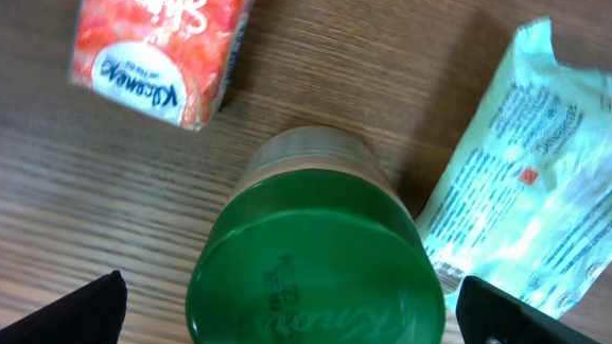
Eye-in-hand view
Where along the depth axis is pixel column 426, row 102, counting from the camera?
150 mm
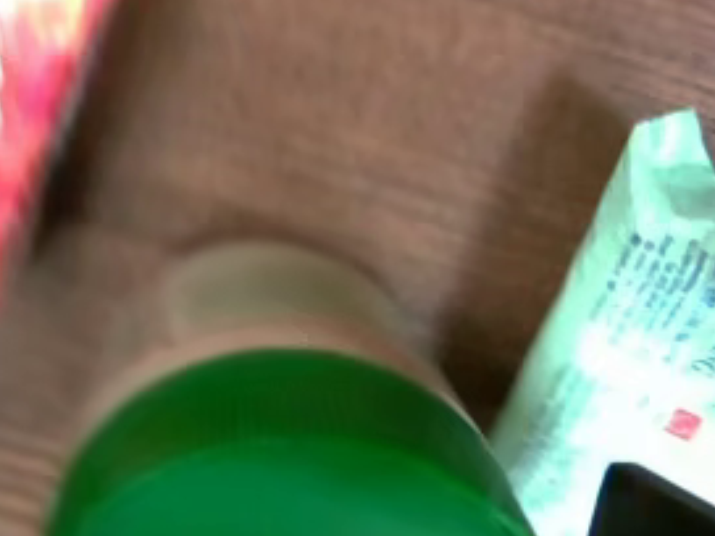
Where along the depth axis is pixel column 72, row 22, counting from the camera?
131 mm
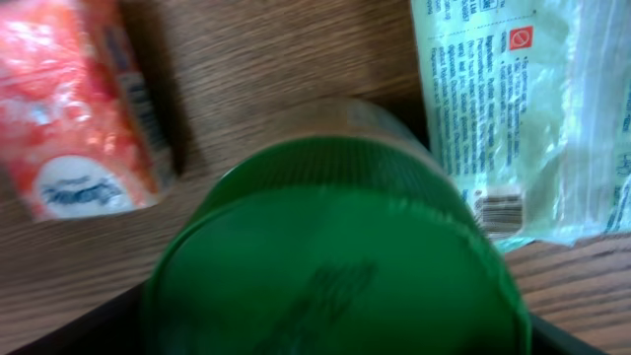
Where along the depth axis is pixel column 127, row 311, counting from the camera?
71 mm
